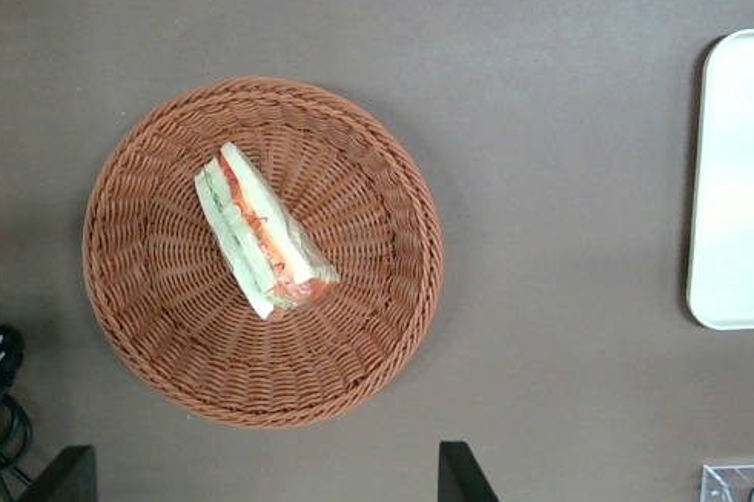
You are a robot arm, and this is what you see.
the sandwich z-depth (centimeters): 43.3
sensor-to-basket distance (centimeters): 52.2
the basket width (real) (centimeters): 28.9
